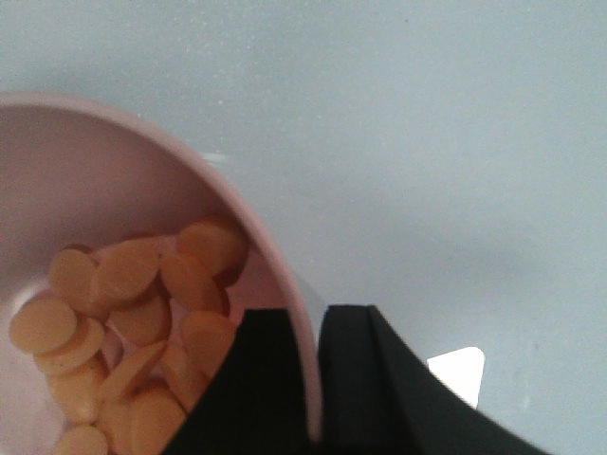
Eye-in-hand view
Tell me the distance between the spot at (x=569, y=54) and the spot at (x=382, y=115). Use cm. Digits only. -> 6.1
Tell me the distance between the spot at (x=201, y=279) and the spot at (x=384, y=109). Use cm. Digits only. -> 8.1
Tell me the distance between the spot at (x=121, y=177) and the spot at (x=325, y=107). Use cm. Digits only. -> 6.9
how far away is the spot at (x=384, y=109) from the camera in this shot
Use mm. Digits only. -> 156
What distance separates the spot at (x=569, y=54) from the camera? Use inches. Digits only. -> 5.9
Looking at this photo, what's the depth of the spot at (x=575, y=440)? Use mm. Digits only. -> 153
